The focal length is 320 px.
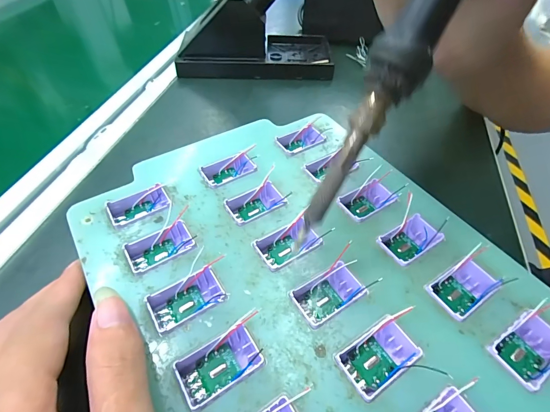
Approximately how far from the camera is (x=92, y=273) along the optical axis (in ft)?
0.487

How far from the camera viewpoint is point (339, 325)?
0.137 metres

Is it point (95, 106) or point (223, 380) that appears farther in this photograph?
point (95, 106)

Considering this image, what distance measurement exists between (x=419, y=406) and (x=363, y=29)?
38.1 centimetres

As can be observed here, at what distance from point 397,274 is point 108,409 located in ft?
0.415

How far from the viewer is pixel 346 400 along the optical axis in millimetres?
118

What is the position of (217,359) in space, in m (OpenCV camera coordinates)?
(-0.024, 0.064, 0.133)

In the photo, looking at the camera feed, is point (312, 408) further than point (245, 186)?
No

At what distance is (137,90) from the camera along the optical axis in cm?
31.1

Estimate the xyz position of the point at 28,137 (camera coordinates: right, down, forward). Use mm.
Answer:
(-951, -264, 1231)

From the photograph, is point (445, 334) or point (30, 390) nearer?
point (30, 390)

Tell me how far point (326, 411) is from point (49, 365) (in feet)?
0.319

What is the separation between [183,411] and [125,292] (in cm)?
5.6

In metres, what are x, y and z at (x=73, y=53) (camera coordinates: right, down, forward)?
(-0.687, -0.522, 1.091)

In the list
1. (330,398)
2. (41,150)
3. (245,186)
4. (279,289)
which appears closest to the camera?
(330,398)

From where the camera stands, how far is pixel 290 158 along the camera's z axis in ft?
0.673

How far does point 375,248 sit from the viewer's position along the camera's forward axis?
6.42 inches

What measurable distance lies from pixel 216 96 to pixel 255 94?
0.038m

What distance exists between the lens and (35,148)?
1270mm

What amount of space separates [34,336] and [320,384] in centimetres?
10.5

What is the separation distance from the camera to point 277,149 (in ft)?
0.690

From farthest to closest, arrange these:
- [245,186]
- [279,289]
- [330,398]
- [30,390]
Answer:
[245,186]
[279,289]
[330,398]
[30,390]

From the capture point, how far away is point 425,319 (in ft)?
0.456
